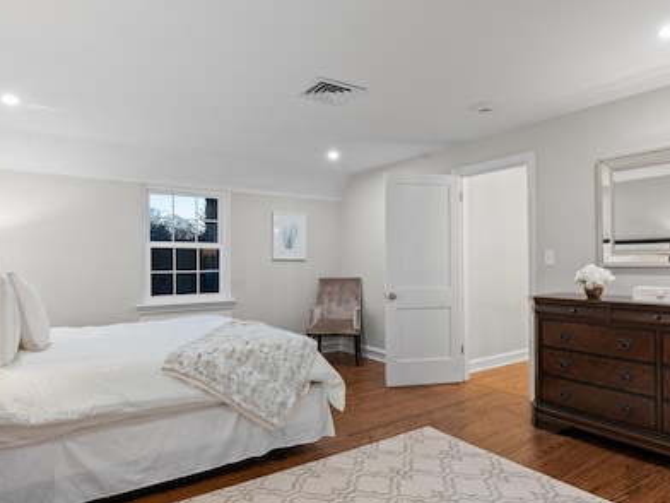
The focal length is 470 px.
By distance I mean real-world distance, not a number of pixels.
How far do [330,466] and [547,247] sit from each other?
7.85 ft

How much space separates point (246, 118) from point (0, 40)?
1680mm

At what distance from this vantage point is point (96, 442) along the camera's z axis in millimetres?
2402

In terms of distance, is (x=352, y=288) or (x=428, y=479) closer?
(x=428, y=479)

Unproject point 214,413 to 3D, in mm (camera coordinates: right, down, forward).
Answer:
(-668, 913, 2687)

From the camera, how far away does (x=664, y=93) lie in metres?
2.96

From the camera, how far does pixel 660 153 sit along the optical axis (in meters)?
2.97

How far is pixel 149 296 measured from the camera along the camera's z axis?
17.0ft

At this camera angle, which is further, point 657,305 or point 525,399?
point 525,399

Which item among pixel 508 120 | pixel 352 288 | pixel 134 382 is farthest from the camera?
pixel 352 288

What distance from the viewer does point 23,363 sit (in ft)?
8.09

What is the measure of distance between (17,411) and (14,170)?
314 cm

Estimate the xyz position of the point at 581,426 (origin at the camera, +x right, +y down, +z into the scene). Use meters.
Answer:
(1.65, 1.16, 2.97)

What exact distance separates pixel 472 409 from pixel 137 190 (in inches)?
157

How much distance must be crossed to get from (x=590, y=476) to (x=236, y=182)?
4503 mm

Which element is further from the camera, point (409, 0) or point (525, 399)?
point (525, 399)

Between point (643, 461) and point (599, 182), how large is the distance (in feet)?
6.22

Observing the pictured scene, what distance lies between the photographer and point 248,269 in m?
5.74

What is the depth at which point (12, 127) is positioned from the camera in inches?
161

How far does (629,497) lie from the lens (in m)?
2.28

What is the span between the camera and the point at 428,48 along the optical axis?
2578 mm

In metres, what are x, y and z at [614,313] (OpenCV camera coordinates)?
(1.76, 0.39, 2.79)

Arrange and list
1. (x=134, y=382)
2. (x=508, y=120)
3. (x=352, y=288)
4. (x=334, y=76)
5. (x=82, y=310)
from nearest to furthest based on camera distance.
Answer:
(x=134, y=382), (x=334, y=76), (x=508, y=120), (x=82, y=310), (x=352, y=288)
